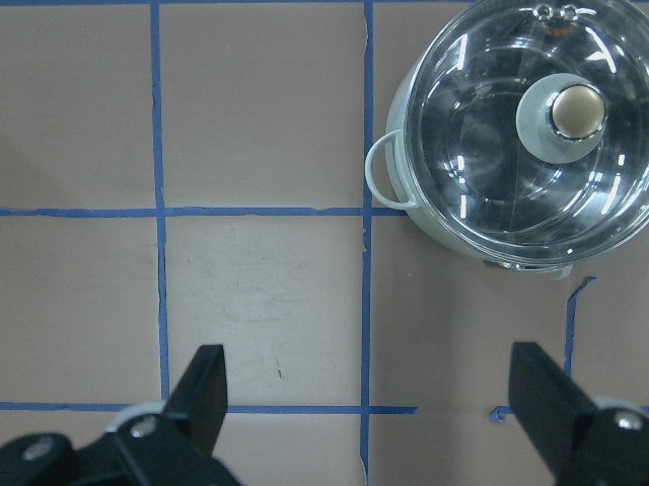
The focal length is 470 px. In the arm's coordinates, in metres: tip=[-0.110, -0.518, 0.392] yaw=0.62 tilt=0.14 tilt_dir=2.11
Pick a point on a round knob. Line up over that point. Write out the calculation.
Round knob: at (578, 111)
Spot straight below the gripper: (347, 253)
Offset right in the image ≈ 0.165 m
Offset up in the image ≈ 0.117 m
Image right, in the arm's axes = (cos(yaw), sin(yaw)) = (cos(0.62), sin(0.62)) = (0.814, 0.581)
Image up, in the arm's axes = (-sin(yaw), cos(yaw)) = (-0.581, 0.814)
Move = offset right × image right + offset up × image up = 0.165 × (0.814, 0.581) + 0.117 × (-0.581, 0.814) = (0.066, 0.191) m
New position = tip + move = (-0.110, -0.518) + (0.066, 0.191) = (-0.044, -0.327) m
Distance to move = √(0.066² + 0.191²) = 0.202 m
Lined up before the move (within 0.02 m)? 0.202 ≥ 0.02, so no
